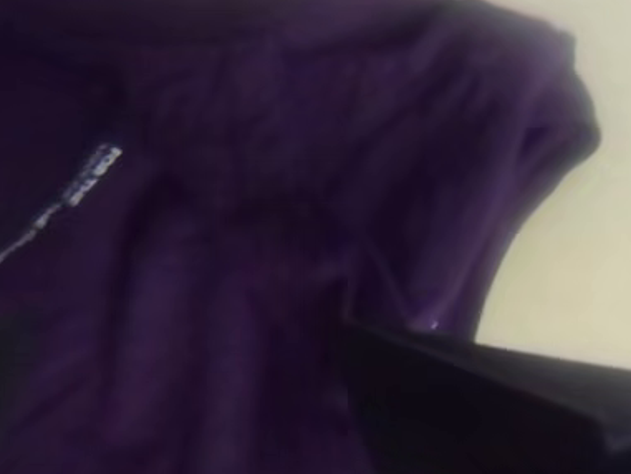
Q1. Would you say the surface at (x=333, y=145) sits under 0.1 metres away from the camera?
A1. No.

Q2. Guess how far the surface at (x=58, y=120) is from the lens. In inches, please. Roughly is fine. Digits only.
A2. 11

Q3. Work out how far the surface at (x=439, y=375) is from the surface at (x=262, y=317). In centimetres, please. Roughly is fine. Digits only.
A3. 13

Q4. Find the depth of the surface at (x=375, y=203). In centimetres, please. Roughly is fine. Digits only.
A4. 22

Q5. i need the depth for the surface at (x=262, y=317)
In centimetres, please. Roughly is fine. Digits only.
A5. 21

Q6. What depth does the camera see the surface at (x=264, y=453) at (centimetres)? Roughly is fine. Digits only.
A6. 19

